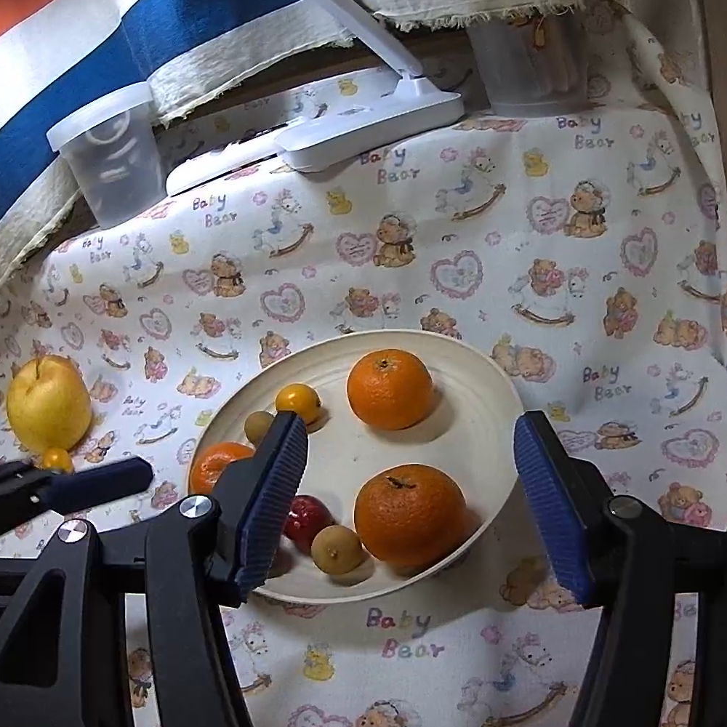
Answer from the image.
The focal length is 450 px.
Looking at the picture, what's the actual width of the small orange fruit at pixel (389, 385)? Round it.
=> ~5 cm
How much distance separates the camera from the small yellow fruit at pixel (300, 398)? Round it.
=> ~27 cm
